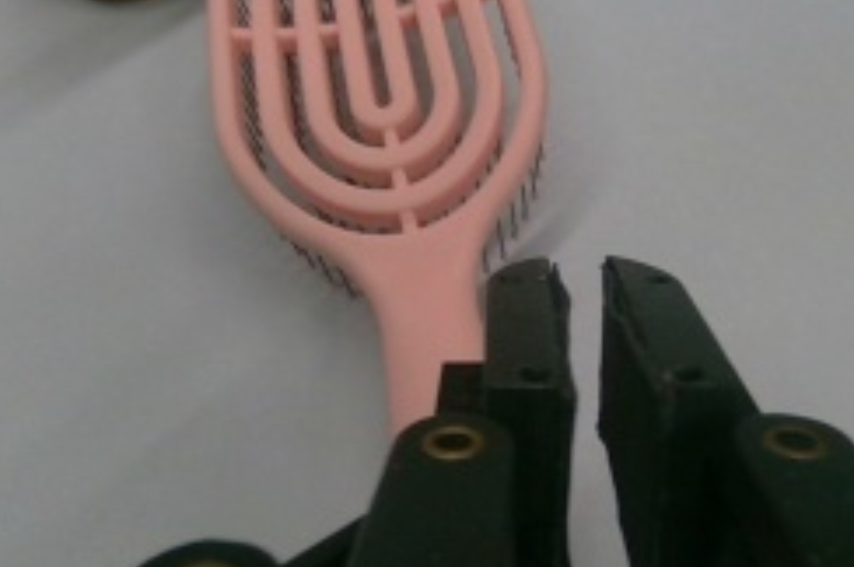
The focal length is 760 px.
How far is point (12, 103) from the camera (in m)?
0.205
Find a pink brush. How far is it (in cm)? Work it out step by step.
Pixel: (376, 54)
Edge pixels: (245, 190), (539, 127)
Apparent size = √((539 - 245)² + (190 - 127)²) = 301 px
Physical size ≈ 6.4 cm
Depth = focal length × physical size / apparent size = 760 × 6.4 / 301 = 16.2 cm
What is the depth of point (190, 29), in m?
0.220
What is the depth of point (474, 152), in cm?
16.1
